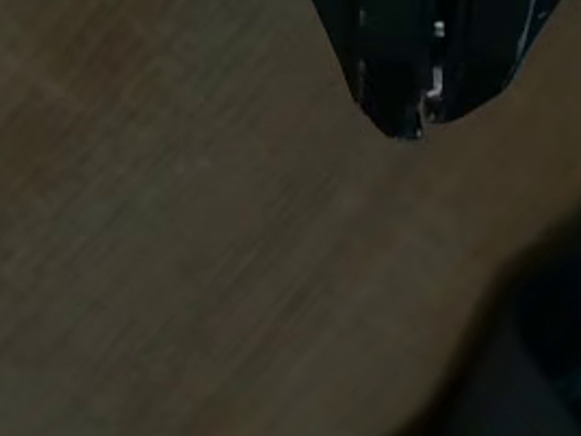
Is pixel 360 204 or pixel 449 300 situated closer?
pixel 360 204

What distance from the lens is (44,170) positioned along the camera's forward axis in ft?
0.451

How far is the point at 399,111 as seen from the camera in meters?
0.093

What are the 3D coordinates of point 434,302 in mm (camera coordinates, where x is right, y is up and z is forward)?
(40, -23, 232)

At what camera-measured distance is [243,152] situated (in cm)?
15.9

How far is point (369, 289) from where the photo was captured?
210mm

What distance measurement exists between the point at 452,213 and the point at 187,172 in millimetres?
81

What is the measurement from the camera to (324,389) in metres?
0.227

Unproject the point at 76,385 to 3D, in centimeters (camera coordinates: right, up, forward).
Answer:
(-4.2, -3.3, 17.1)

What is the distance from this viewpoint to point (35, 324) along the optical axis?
0.156 m

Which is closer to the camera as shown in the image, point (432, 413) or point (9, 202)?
point (9, 202)

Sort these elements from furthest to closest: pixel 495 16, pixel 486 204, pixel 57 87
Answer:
1. pixel 486 204
2. pixel 57 87
3. pixel 495 16

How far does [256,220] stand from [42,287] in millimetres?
43

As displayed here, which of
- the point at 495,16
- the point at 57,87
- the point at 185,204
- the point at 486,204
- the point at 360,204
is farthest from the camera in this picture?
the point at 486,204

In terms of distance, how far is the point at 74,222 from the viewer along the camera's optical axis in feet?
0.483

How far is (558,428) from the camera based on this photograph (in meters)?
0.223

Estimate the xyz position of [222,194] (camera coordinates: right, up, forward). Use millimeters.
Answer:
(-13, 5, 162)

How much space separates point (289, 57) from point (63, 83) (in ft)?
0.133

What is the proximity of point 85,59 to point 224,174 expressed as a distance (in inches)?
1.51

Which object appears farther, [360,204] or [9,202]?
[360,204]

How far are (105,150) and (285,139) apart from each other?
0.036 metres

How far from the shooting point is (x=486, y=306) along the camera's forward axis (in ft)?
0.822

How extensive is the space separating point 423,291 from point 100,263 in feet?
0.324
